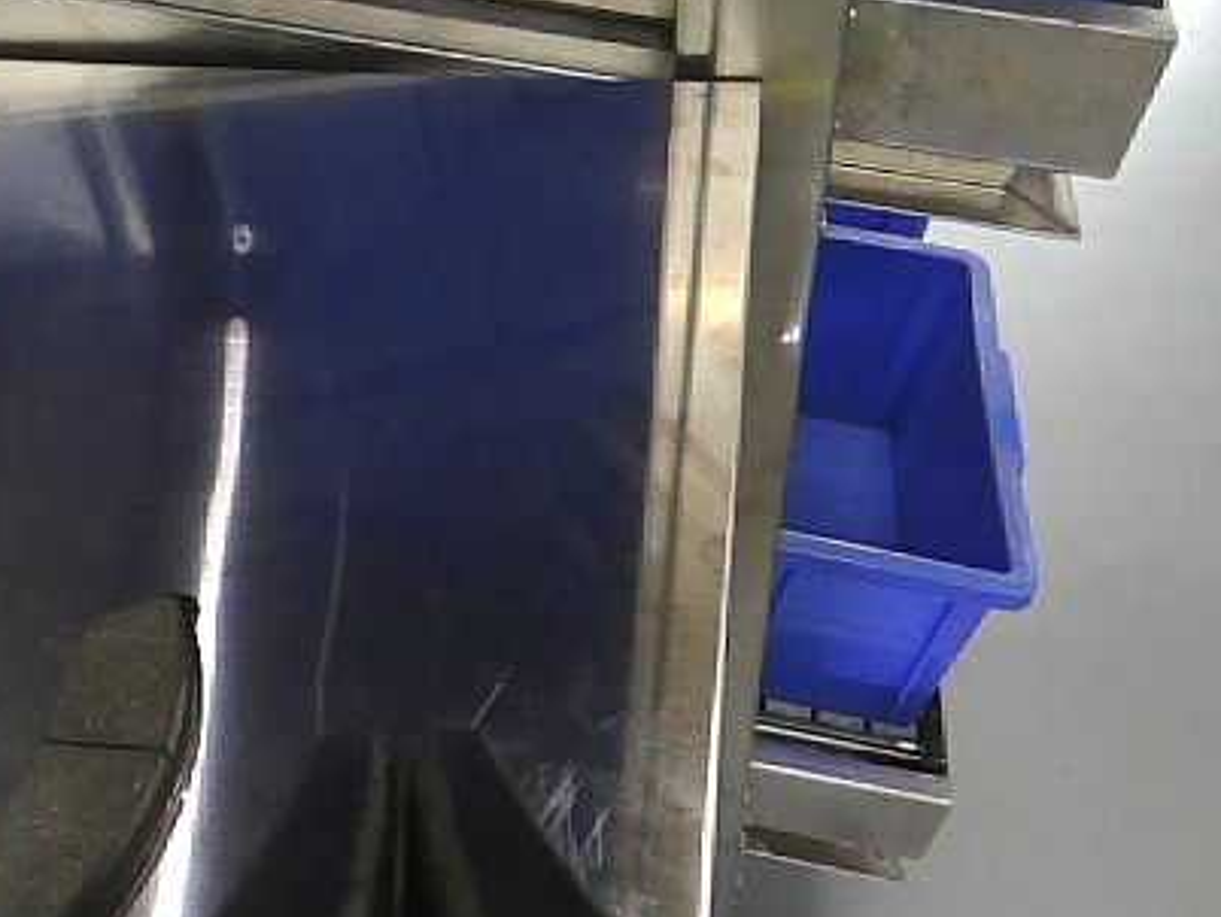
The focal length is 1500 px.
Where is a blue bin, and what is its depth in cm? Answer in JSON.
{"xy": [900, 599], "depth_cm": 96.6}
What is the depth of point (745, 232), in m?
0.52
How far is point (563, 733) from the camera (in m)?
0.38
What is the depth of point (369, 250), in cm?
53.5
